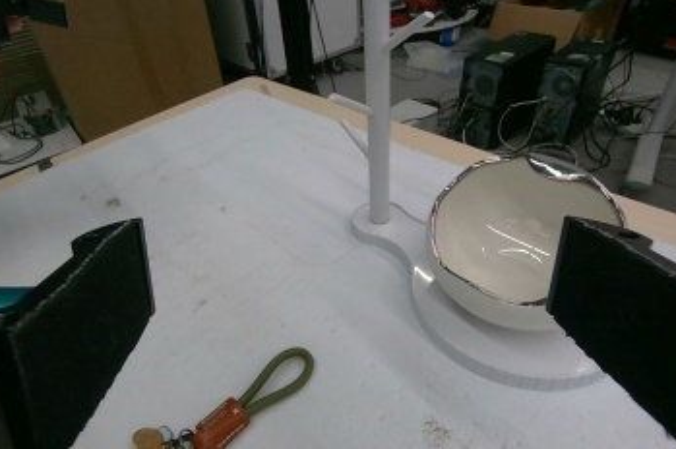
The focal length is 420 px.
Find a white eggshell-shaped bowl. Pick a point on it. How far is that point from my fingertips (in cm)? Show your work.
Where the fingertips would meet: pixel (336, 240), depth ~ 11.2 cm
White eggshell-shaped bowl: pixel (504, 204), depth ~ 34.7 cm
Ahead = object depth - fingertip depth = 34.7 - 11.2 = 23.5 cm
Right of the fingertips ~ 15.7 cm
Down from the fingertips ~ -1.6 cm
Total distance = sqrt(ahead**2 + right**2 + down**2) = sqrt(23.5**2 + 15.7**2 + (-1.6)**2) = 28.3 cm
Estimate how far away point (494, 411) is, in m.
0.29
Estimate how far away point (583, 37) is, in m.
2.11
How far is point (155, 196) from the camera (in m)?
0.55
